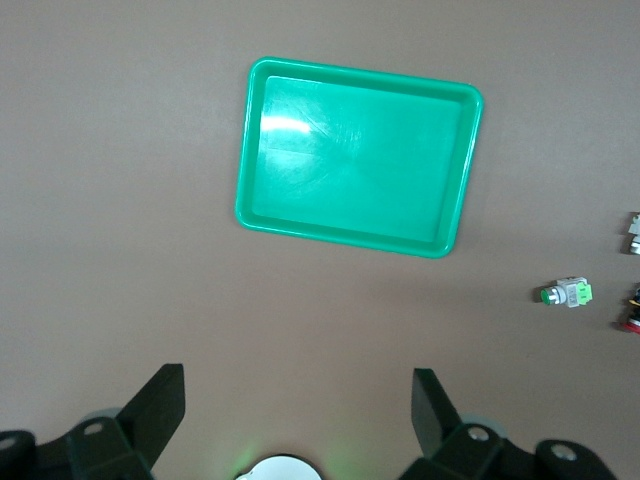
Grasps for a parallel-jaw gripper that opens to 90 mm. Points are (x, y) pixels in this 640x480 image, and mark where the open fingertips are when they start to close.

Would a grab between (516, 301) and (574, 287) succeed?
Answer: No

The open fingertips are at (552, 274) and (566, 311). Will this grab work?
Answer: Yes

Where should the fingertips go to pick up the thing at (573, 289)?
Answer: [[558, 274], [563, 308]]

